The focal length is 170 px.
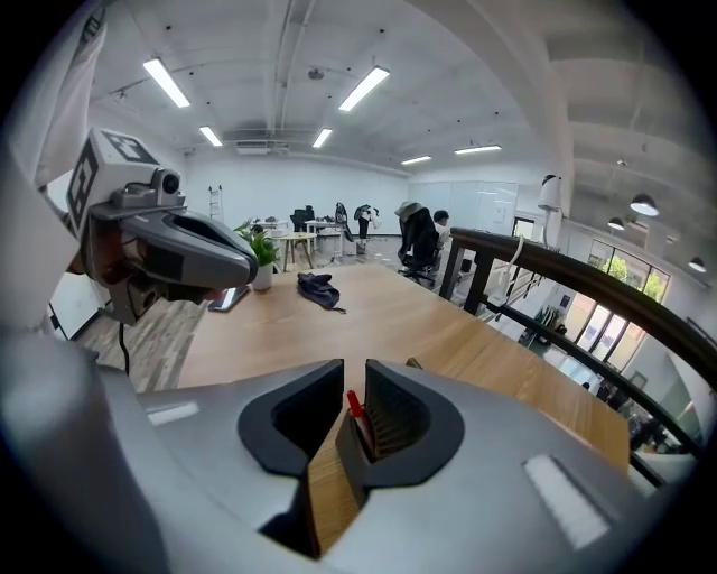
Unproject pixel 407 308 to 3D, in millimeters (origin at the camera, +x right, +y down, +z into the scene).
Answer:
(155, 88, 519)

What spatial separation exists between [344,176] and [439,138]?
118.92 inches

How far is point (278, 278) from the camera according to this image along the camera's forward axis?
2.147 feet

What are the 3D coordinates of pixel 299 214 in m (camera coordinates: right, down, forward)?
(-1.468, -1.663, 3.926)

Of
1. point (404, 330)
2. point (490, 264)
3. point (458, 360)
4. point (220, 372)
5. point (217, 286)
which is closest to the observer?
point (217, 286)

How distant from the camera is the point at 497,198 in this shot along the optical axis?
320.3cm

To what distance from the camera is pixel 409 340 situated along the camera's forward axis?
1.261 feet

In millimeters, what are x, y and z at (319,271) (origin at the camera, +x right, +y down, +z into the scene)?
(-174, -42, 748)

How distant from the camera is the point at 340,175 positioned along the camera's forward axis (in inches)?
189.24

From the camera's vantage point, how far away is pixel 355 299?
0.549 meters

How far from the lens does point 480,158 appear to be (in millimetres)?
3266

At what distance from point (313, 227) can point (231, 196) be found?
288.2cm

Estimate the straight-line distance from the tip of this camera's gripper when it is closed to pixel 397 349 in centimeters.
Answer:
28.5

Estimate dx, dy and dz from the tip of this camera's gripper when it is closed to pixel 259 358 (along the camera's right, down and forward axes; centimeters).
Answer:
(-19.5, 10.4, 19.0)

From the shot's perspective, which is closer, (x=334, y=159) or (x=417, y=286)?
(x=417, y=286)

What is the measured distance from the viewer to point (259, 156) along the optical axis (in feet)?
12.575

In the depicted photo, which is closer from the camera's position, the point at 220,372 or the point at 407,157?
the point at 220,372

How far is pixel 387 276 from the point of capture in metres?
0.763

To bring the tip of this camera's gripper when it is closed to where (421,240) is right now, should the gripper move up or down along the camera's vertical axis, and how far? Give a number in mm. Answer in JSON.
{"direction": "up", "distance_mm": 529}

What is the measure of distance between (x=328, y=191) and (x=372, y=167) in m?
1.739

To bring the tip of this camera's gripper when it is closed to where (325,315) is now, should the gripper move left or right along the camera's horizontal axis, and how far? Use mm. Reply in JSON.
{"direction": "left", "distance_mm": 85}

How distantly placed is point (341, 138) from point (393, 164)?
81.24 inches

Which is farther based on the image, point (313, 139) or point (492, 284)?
point (313, 139)

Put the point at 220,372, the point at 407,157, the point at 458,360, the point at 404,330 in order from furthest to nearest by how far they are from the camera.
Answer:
the point at 407,157, the point at 404,330, the point at 458,360, the point at 220,372

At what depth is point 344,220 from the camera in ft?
10.740

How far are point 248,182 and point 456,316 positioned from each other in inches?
226.91

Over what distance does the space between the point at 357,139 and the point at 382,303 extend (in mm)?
5618
